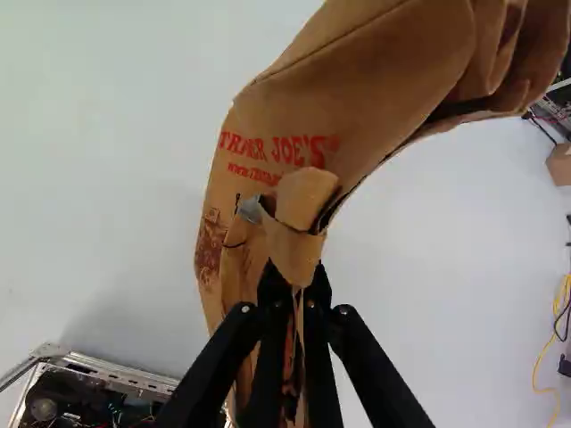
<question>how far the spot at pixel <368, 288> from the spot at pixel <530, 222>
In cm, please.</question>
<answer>Roughly 117.5 cm.</answer>
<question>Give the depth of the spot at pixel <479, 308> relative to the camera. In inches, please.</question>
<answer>Roughly 41.5 in.</answer>
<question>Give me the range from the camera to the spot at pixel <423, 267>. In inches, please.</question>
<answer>Roughly 37.1 in.</answer>
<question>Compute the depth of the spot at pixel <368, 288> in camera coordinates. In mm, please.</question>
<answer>Roughly 856 mm.</answer>
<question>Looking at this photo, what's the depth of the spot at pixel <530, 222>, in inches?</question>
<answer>Roughly 47.4 in.</answer>
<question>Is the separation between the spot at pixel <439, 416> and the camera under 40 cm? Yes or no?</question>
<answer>No.</answer>
